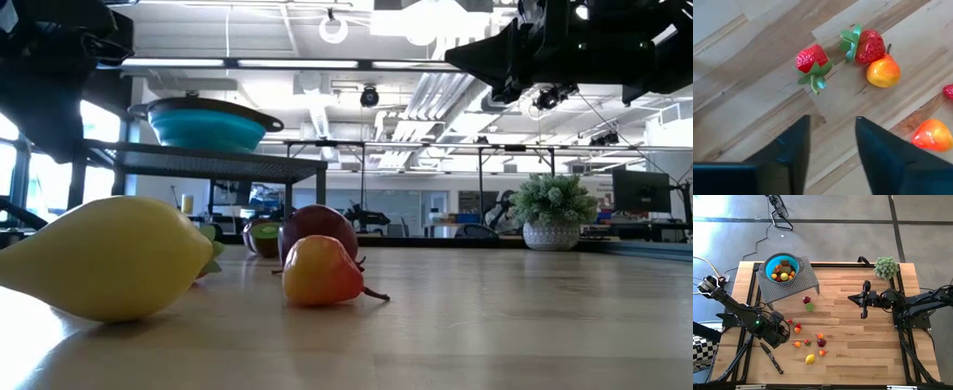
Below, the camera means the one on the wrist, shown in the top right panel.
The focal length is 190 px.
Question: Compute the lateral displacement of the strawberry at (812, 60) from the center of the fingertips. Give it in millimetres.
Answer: left: 13

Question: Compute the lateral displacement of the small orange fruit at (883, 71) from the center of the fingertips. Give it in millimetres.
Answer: right: 53

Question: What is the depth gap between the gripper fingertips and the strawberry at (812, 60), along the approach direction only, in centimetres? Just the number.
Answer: 7.0

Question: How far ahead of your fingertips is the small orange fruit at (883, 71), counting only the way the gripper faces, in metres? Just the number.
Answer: 0.071

